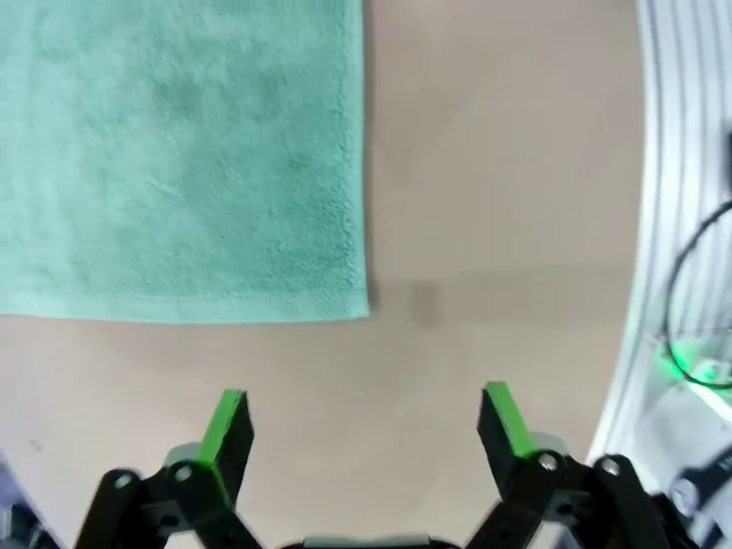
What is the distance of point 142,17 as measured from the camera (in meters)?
0.171

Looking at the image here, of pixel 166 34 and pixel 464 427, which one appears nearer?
pixel 166 34

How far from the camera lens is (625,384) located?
0.378m

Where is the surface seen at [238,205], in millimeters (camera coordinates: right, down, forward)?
(-65, -39, 204)

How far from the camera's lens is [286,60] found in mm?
178

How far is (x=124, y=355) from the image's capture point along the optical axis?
24.4 cm

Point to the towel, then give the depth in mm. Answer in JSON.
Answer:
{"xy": [183, 148], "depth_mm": 196}

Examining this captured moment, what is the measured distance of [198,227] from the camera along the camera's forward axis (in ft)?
0.688

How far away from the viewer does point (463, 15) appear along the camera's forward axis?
16.5 centimetres

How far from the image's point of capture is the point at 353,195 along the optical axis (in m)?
0.199

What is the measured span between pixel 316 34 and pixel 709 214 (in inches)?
15.69

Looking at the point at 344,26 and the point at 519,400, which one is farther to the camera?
the point at 519,400

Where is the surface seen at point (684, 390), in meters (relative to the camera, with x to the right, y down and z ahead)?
(0.346, 0.117, 0.343)

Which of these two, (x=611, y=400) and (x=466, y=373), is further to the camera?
(x=611, y=400)

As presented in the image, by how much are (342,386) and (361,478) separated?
78 mm

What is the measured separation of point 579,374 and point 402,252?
132mm

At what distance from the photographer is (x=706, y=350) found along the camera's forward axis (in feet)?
1.132

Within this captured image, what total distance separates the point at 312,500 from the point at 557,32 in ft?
1.085
